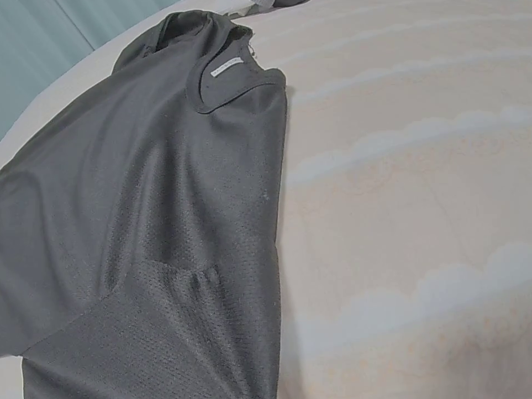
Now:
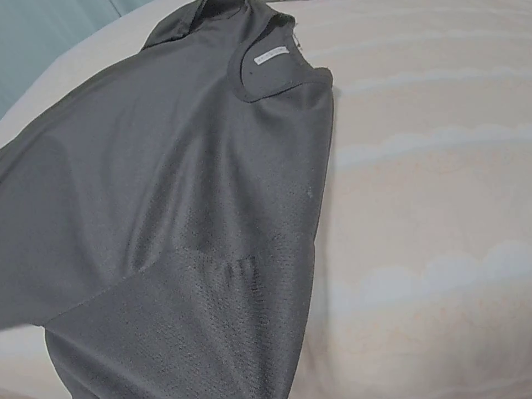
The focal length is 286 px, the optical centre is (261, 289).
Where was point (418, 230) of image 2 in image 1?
[404, 242]
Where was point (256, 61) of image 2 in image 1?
[212, 73]
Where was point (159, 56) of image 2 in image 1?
[126, 81]
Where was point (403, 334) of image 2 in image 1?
[399, 368]
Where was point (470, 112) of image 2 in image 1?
[448, 101]
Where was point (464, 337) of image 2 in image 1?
[472, 362]
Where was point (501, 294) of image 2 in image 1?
[510, 305]
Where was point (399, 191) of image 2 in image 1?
[377, 199]
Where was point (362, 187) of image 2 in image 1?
[334, 199]
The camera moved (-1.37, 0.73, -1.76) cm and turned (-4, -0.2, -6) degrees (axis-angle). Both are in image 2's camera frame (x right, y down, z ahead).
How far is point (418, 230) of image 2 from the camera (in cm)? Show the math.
In image 1: (404, 242)
Lens distortion: too large to triangulate
Depth ≈ 11.7 cm
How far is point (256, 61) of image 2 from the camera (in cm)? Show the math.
In image 1: (212, 73)
Lens distortion: too large to triangulate
Depth ≈ 19.4 cm
